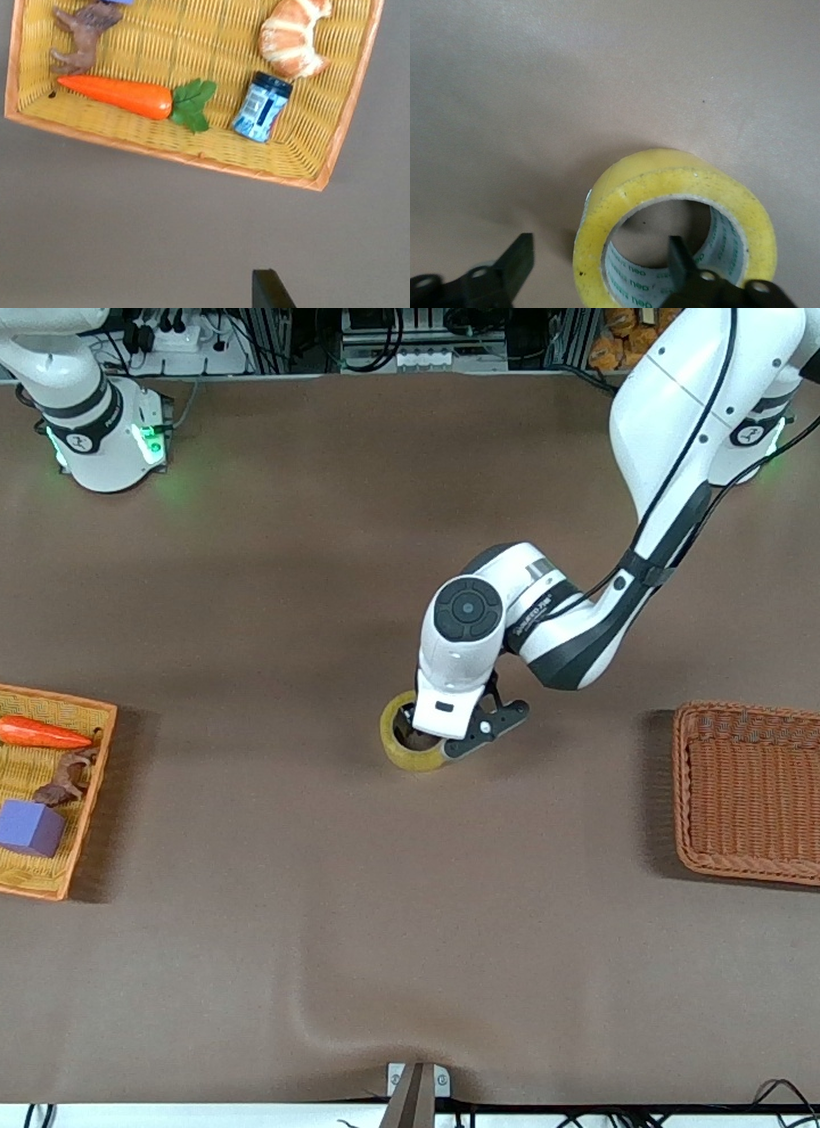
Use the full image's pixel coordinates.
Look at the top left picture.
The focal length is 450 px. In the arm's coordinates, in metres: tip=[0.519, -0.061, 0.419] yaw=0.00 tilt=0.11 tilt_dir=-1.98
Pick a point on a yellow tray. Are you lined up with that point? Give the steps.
Yellow tray: pixel (16, 7)
Where the gripper would land: (153, 95)
Offset right in the image ≈ -0.145 m
Offset up in the image ≈ 0.104 m
Image right, in the arm's axes = (cos(yaw), sin(yaw)) = (cos(0.00), sin(0.00)) = (1.000, 0.000)
Image up, in the arm's axes = (-sin(yaw), cos(yaw)) = (0.000, 1.000)
Move = offset right * image right + offset up * image up = -0.145 * (1.000, 0.000) + 0.104 * (0.000, 1.000) = (-0.145, 0.104) m
Target = tip + move = (0.519, -0.061) + (-0.145, 0.104) = (0.374, 0.043) m
Length of the move = sqrt((-0.145)^2 + 0.104^2) = 0.178 m
Lined up (within 0.02 m)? 0.178 >= 0.02, so no
